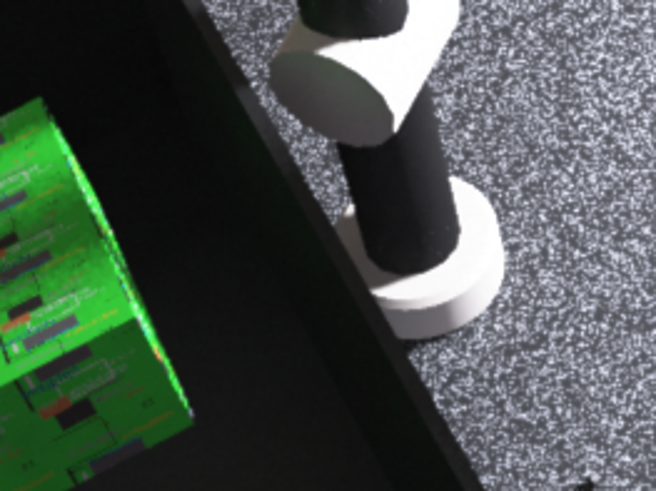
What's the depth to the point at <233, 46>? 165 centimeters.
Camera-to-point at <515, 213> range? It's 154 centimeters away.
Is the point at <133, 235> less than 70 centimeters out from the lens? No
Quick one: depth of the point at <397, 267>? Roughly 148 centimeters from the viewpoint.
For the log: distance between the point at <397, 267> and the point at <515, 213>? 9 centimeters or so.
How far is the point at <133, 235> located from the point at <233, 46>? I get 14 centimeters.
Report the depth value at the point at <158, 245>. Around 157 centimeters.
